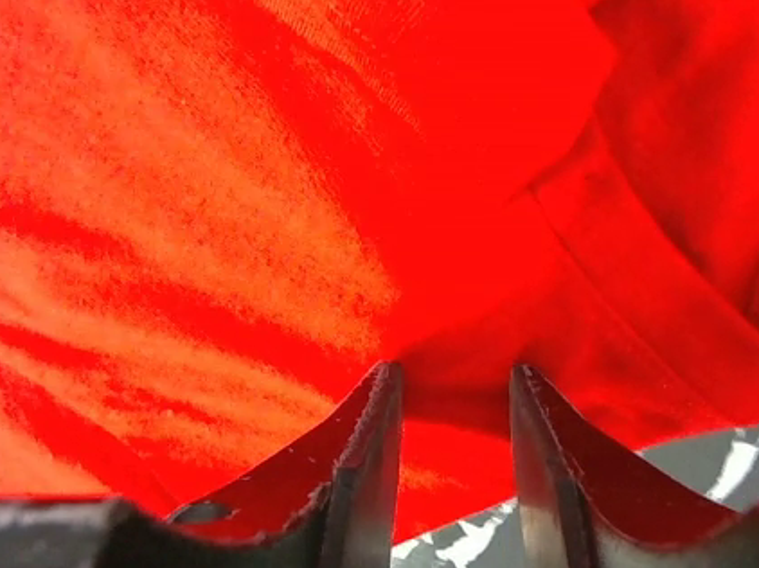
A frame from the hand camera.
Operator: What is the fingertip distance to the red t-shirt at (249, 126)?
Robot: 0.065 m
